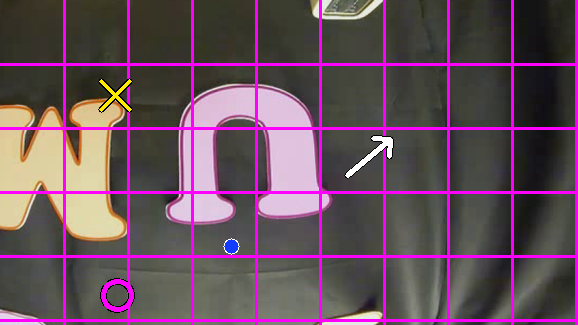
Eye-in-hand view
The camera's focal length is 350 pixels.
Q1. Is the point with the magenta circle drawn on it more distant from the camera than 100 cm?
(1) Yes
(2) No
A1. (2)

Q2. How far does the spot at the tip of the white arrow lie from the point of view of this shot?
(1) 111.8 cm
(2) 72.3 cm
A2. (2)

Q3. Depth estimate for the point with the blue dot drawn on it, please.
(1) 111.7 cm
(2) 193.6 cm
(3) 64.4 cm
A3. (3)

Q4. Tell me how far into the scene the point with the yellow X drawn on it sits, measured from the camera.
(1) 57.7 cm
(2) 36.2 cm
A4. (1)

